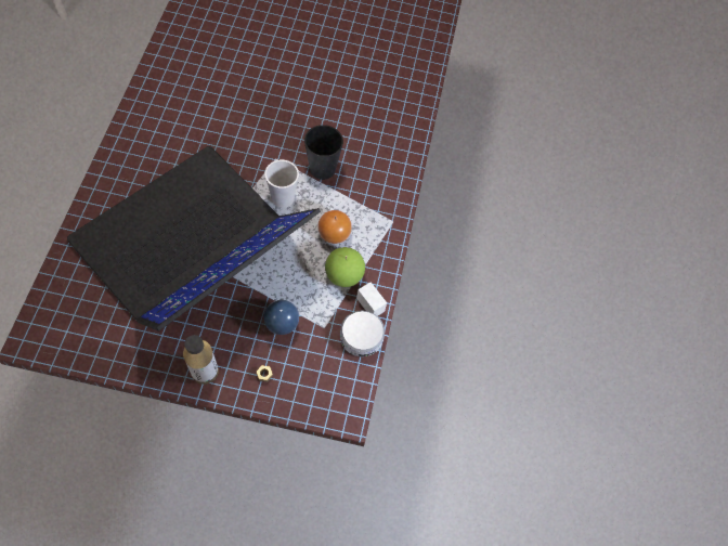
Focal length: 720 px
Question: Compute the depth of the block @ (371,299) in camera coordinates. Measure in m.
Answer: about 1.39 metres

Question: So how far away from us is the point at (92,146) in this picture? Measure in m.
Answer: about 2.50 metres

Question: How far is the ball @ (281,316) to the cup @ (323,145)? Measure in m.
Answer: about 0.41 metres

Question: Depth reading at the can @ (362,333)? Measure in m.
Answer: about 1.37 metres

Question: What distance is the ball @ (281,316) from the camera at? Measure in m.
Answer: about 1.34 metres

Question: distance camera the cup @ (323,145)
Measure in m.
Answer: about 1.54 metres

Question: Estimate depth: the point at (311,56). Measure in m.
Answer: about 1.70 metres

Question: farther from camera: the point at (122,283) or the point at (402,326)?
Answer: the point at (402,326)

